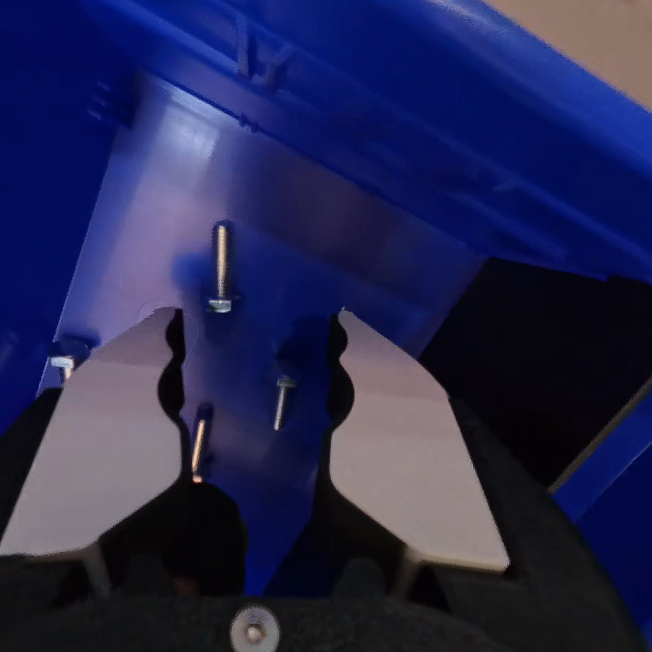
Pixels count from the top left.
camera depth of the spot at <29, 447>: 6.8 cm
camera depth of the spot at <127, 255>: 14.7 cm
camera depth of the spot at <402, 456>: 8.0 cm
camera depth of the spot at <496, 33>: 5.3 cm
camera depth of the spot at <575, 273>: 12.1 cm
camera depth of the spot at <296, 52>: 7.1 cm
